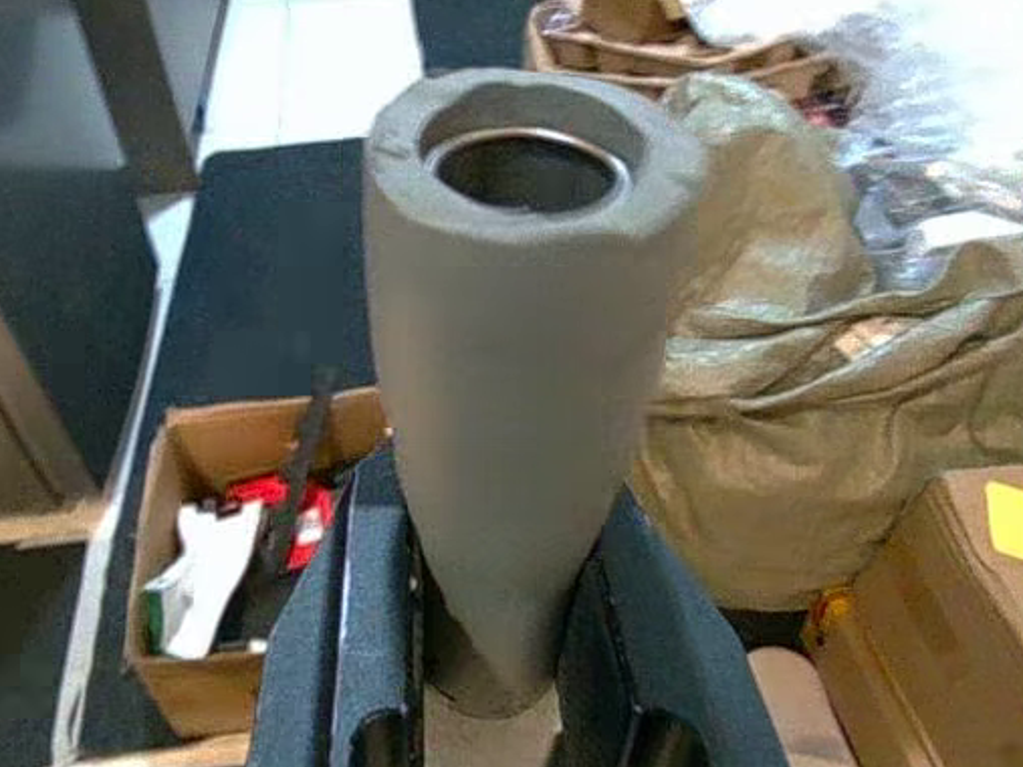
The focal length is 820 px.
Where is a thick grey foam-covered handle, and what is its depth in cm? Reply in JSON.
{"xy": [509, 428], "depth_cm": 6.2}
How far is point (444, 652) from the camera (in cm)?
8.3
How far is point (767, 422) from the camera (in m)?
0.72
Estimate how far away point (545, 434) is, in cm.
6.2
